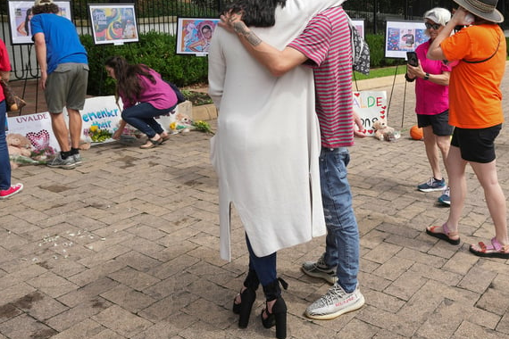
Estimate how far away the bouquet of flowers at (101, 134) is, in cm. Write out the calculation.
Edge pixels: (86, 133), (113, 133)
True span ≈ 35.0 cm
Apparent span = 113 − 86 = 27 px
Focal length ≈ 570 px
Distance = focal length × true span / apparent span = 570 × 35.0 / 27 = 738.9 cm
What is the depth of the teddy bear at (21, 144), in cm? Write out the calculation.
Edge pixels: (7, 144), (32, 145)
True span ≈ 28.6 cm
Apparent span = √((32 − 7)² + (145 − 144)²) = 25 px
Distance = focal length × true span / apparent span = 570 × 28.6 / 25 = 652.1 cm
